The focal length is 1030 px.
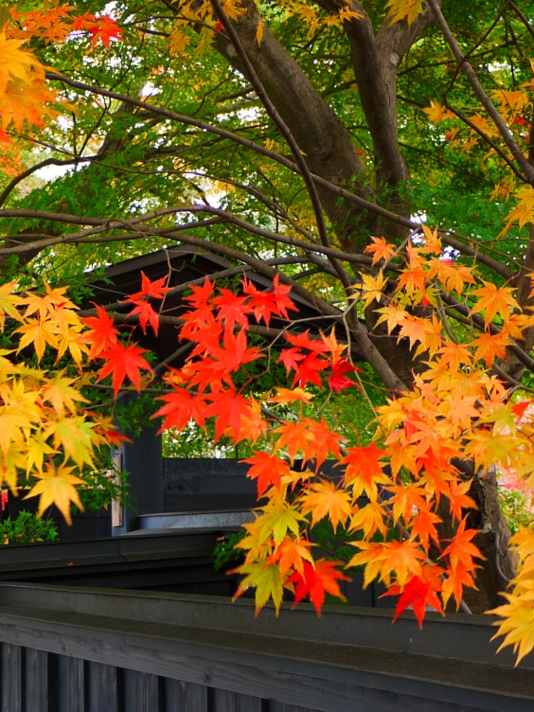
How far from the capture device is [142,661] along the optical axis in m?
3.07

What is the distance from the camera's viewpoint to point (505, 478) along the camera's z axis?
11.7ft

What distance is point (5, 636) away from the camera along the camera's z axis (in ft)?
13.2

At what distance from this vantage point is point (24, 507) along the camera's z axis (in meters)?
7.01

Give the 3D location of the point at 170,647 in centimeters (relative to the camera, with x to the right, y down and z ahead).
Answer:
(-28, 84, 292)

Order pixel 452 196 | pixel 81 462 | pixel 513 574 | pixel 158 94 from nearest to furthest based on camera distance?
pixel 81 462, pixel 513 574, pixel 452 196, pixel 158 94

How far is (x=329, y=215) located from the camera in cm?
596

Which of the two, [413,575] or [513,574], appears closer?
[413,575]

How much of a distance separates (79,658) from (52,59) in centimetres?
499

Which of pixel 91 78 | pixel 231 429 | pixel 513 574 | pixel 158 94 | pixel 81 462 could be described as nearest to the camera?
pixel 81 462

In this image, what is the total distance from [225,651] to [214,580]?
3.46m

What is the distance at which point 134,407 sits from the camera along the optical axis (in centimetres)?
619

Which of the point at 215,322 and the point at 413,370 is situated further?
the point at 413,370

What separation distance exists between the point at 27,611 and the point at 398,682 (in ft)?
7.70

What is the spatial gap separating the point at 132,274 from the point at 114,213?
1.45ft

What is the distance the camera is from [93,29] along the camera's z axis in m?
5.69

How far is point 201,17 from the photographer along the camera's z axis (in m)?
5.07

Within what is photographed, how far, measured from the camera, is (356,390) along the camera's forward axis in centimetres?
641

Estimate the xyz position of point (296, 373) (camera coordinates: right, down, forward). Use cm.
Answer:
(10, 6, 345)

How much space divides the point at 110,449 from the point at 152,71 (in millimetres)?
3567

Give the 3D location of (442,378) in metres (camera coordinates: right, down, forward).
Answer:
(0.53, 0.07, 3.11)

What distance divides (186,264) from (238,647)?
4381 millimetres

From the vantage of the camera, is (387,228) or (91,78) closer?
(387,228)
